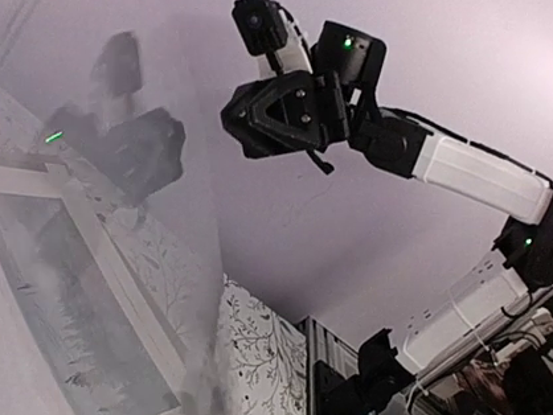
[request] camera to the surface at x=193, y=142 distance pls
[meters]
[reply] 0.681 m.
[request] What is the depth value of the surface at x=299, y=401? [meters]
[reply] 0.600 m.
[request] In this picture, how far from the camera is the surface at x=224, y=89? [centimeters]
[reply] 66.4 cm.
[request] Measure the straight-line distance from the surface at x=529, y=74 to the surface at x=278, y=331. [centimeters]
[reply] 59.0 cm.
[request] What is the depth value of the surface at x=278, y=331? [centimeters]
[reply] 70.3 cm.
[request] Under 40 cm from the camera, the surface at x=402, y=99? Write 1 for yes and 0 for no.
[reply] 0
